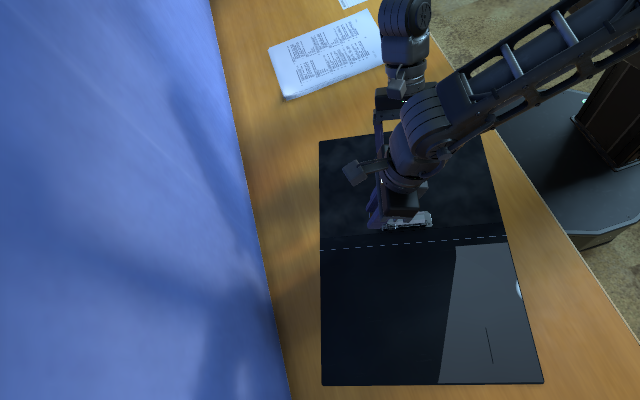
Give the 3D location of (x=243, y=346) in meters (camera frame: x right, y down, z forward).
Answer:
(-0.107, 0.204, 0.499)

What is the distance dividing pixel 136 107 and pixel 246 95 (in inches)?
21.75

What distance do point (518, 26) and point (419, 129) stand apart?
6.139 ft

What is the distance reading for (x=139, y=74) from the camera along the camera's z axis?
0.479m

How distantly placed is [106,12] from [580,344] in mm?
826

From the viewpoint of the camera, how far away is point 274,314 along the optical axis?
27.07 inches

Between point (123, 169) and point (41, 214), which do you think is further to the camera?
point (123, 169)

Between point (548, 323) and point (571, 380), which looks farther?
point (548, 323)

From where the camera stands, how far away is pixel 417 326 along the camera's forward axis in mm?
623

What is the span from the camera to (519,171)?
0.706 meters

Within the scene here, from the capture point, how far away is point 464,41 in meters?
1.858

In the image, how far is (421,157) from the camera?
1.390ft

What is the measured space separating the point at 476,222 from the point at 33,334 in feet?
2.169

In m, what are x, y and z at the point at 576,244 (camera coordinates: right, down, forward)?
(0.840, 0.146, 1.174)

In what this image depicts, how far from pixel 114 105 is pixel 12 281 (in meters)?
0.238

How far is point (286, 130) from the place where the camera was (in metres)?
0.881

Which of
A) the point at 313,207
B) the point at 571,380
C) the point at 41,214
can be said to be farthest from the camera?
the point at 313,207

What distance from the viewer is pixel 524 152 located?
125.4cm

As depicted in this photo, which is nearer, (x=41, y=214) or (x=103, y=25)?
(x=41, y=214)

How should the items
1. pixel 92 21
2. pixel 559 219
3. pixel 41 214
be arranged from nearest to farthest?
pixel 41 214, pixel 92 21, pixel 559 219

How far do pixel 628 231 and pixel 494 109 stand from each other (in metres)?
1.332

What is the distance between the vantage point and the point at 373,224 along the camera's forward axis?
0.634 m

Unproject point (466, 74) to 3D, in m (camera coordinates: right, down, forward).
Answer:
(0.158, -0.135, 0.387)
